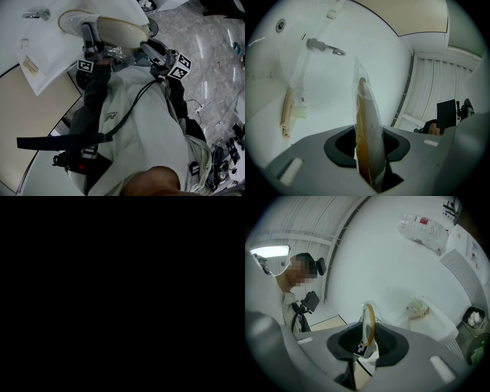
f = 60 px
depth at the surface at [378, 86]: 721 mm.
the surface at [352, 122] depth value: 628 mm.
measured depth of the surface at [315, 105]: 356 mm.
